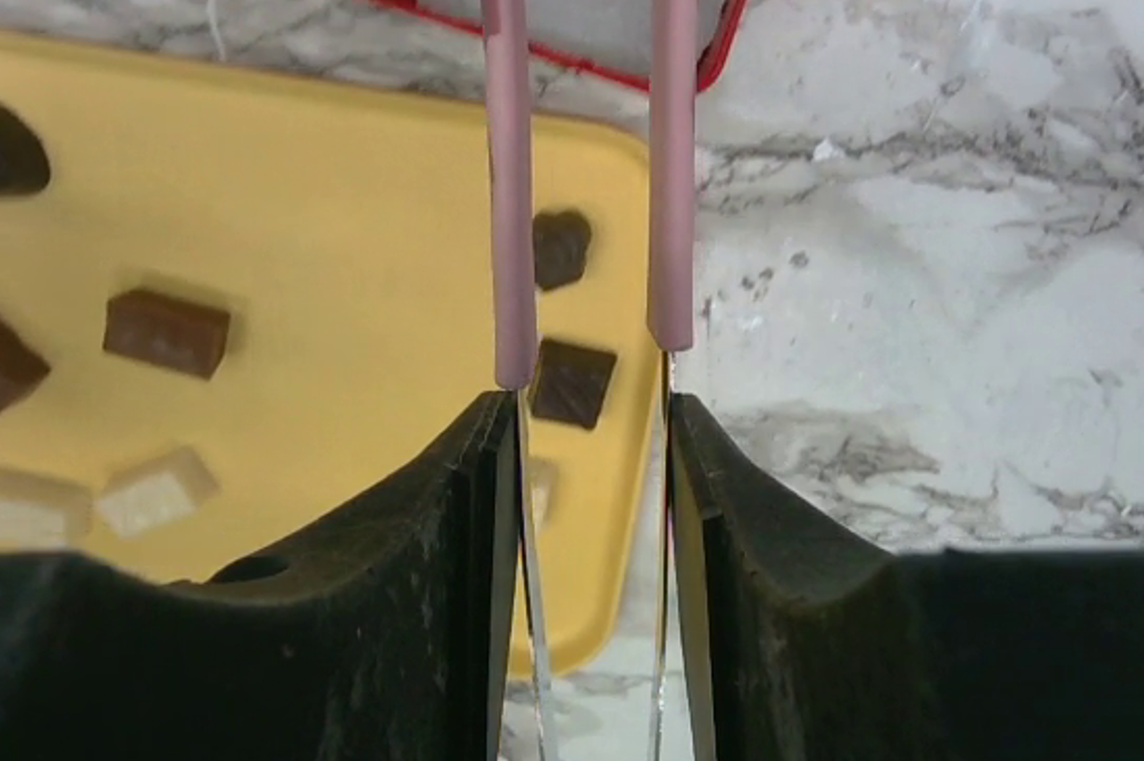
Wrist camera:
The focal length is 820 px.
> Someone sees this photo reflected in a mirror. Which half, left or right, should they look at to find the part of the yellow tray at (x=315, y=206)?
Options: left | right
right
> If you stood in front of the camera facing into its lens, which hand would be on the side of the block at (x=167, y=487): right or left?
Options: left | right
right
